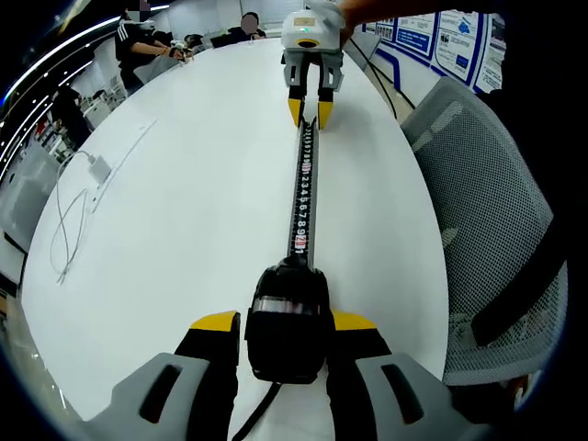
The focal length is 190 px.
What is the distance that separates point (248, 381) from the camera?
13.0cm

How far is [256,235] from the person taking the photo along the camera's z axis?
202 millimetres

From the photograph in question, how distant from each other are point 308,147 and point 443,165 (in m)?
0.228

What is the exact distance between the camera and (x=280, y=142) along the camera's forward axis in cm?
27.6

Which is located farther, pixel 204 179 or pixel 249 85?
pixel 249 85

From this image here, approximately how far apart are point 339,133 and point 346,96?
0.172m

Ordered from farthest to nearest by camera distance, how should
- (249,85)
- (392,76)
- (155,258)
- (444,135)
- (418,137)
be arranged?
(392,76), (249,85), (418,137), (444,135), (155,258)

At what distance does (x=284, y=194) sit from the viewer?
0.228 meters

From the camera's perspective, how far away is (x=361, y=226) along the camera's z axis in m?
0.208

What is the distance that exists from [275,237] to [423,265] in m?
0.174

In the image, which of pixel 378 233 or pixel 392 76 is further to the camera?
pixel 392 76

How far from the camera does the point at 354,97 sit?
36.5cm

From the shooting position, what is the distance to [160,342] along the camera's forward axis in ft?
0.470

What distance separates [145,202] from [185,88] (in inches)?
20.25

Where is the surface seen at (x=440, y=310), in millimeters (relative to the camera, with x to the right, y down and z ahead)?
(173, 99, 156)

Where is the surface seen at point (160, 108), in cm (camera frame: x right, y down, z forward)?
(-38.5, -34.4, 41.0)

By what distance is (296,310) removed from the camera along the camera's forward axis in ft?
0.289

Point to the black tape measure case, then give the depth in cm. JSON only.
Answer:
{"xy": [287, 316], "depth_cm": 8.6}
